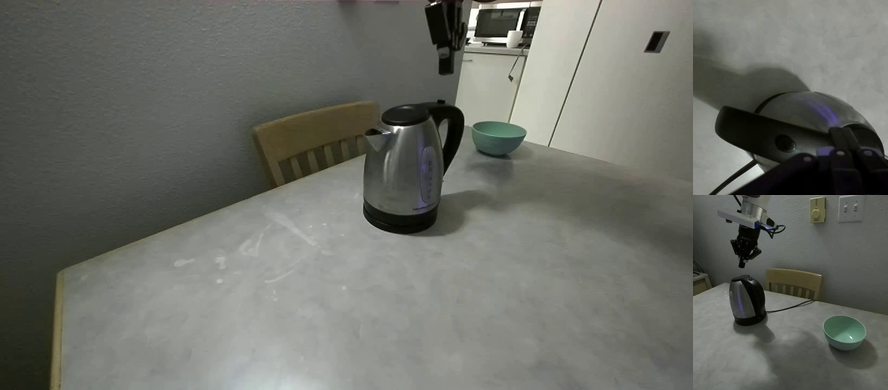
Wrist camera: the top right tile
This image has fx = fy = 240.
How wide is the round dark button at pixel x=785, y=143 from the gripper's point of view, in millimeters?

~19 mm

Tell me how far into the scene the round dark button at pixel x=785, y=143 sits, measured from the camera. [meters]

~0.212 m

